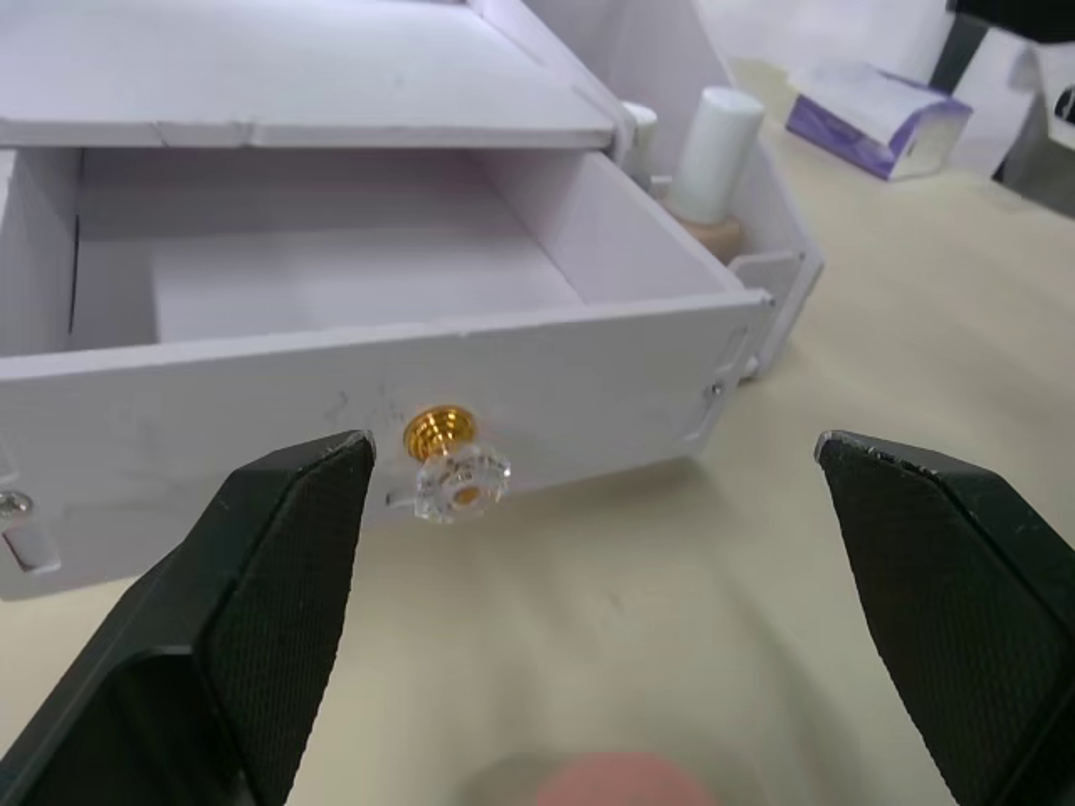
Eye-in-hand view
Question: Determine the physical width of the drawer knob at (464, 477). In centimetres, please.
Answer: Somewhere near 1.5 centimeters.

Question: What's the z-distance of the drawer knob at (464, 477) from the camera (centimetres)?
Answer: 12.3 centimeters from the camera.

